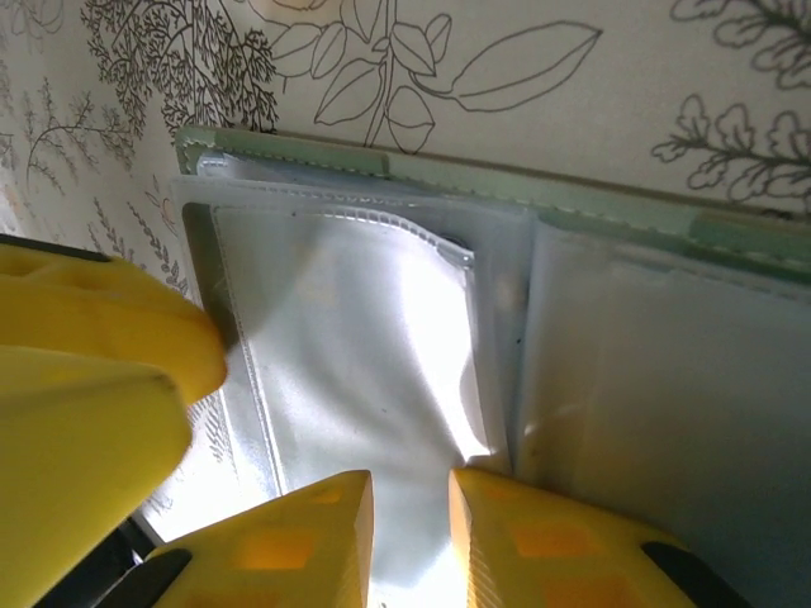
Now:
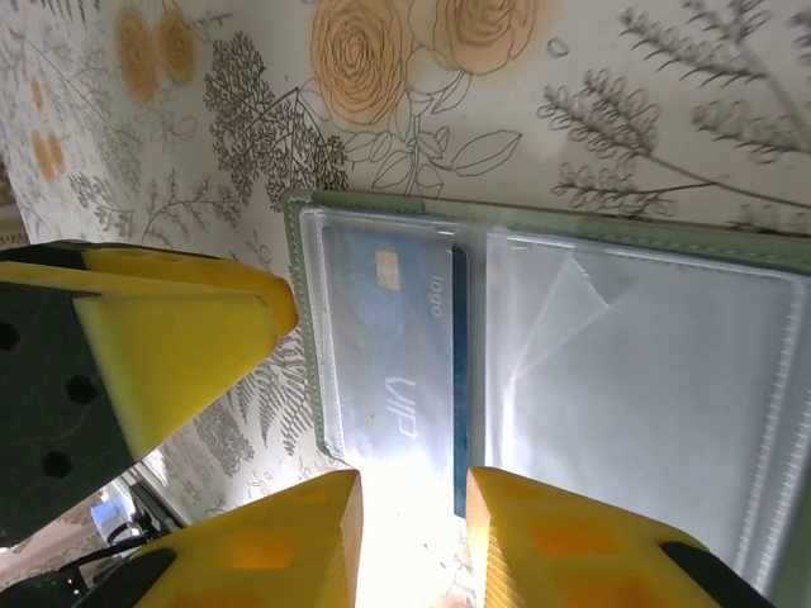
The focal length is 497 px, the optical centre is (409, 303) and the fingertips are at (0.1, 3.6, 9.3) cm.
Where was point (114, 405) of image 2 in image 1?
out of view
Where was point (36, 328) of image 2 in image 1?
out of view
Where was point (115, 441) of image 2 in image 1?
out of view
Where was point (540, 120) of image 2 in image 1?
[650, 2]
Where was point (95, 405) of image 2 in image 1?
out of view
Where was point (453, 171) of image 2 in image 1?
[453, 101]
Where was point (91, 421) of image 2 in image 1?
out of view
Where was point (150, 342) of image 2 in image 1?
out of view
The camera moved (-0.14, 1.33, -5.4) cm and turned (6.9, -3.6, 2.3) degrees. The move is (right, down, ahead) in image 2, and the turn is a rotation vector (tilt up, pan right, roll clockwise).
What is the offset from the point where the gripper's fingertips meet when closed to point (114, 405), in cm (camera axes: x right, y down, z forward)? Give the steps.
In image 1: out of view, so can't triangulate
Depth ≈ 9.9 cm
Right of the camera = (x − centre x) × depth / focal length = (114 − 409) × 9.9 / 497 = -5.9 cm
Down from the camera = (y − centre y) × depth / focal length = (405 − 303) × 9.9 / 497 = 2.0 cm
Offset = (right, down, depth) − fingertips = (-5.9, 2.0, 9.9) − (0.1, 3.6, 9.3) = (-6.0, -1.6, 0.6) cm
Between the fingers? no
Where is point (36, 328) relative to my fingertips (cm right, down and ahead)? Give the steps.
In image 1: out of view, so can't triangulate
Depth ≈ 9.4 cm
Right of the camera = (x − centre x) × depth / focal length = (36 − 409) × 9.4 / 497 = -7.1 cm
Down from the camera = (y − centre y) × depth / focal length = (328 − 303) × 9.4 / 497 = 0.5 cm
Offset = (right, down, depth) − fingertips = (-7.1, 0.5, 9.4) − (0.1, 3.6, 9.3) = (-7.2, -3.1, 0.1) cm
Between the fingers? no
